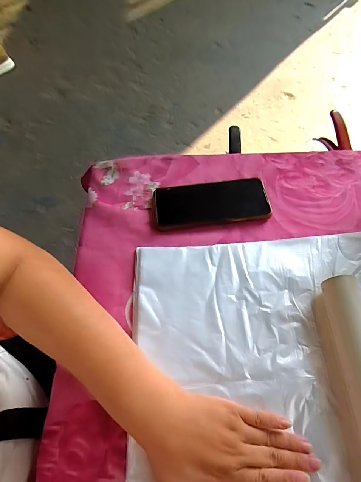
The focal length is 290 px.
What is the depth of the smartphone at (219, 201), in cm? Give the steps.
Opposite edges: (151, 211), (267, 198)
Real size across the line of sight ≈ 16.8 cm
Apparent size = sqrt((267 - 151)^2 + (211 - 198)^2) = 117 px
Distance from the camera = focal length * real size / apparent size = 290 * 16.8 / 117 = 41.6 cm
